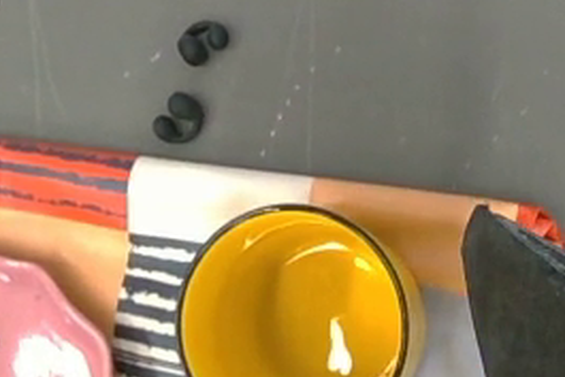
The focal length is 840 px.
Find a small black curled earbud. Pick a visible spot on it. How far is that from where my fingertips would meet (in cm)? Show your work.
Where the fingertips would meet: at (215, 229), depth ≈ 14.9 cm
Small black curled earbud: at (178, 128), depth ≈ 43.1 cm
Ahead = object depth − fingertip depth = 43.1 − 14.9 = 28.2 cm
Right of the fingertips ≈ -2.6 cm
Down from the fingertips ≈ -1.3 cm
Distance = √(ahead² + right² + down²) = √(28.2² + (-2.6)² + (-1.3)²) = 28.3 cm
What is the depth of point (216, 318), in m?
0.337
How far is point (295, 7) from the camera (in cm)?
43.0
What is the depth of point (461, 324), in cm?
35.8
